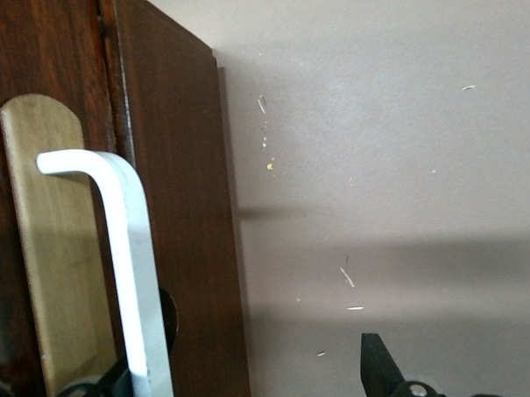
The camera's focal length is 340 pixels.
Input: How far is the white handle from the end effector fingertips?
Options: 10.0 cm | 20.9 cm | 43.8 cm
Output: 10.0 cm
